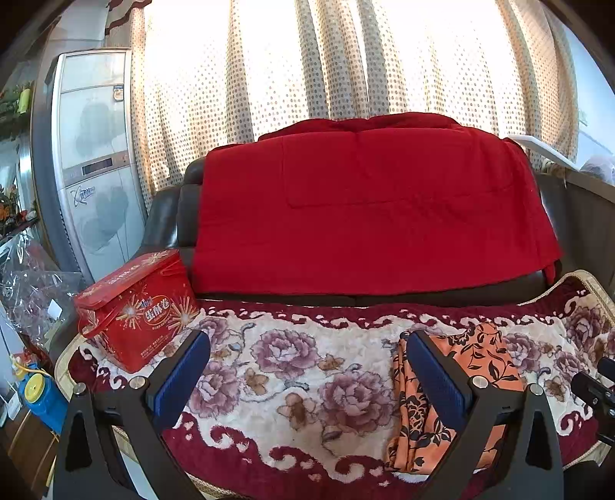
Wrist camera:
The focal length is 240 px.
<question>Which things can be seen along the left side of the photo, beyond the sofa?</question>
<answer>There is a tall white cabinet, some crinkled clear plastic, and a blue container with a yellow top.</answer>
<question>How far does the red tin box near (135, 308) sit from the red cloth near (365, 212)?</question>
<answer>About 25.7 in.</answer>
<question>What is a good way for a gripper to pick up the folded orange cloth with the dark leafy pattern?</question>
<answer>Pinch a fold and lift gently</answer>
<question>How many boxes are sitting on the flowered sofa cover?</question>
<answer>There is one box on the flowered sofa cover.</answer>
